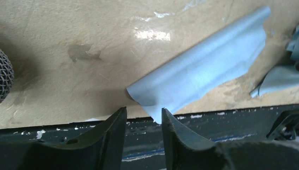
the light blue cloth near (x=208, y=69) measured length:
0.145 m
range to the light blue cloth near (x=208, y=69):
0.153 m
